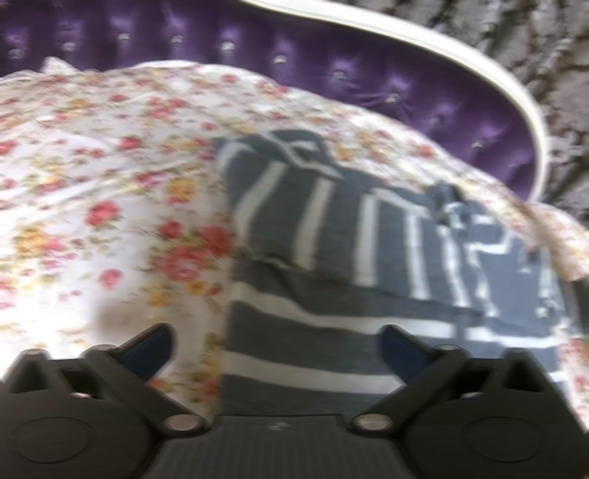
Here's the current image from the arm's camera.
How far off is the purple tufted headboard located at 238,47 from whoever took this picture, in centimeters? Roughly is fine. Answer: 46
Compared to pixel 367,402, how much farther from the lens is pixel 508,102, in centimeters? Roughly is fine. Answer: 30
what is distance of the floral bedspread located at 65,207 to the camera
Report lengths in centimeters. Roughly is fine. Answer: 19
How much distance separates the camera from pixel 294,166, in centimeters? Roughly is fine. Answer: 28
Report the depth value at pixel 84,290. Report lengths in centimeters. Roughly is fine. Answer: 16
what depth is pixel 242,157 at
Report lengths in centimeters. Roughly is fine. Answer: 26
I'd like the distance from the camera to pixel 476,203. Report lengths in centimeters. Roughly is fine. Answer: 37
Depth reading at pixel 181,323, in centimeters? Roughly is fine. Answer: 16
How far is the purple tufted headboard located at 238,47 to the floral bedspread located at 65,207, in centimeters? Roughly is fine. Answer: 40
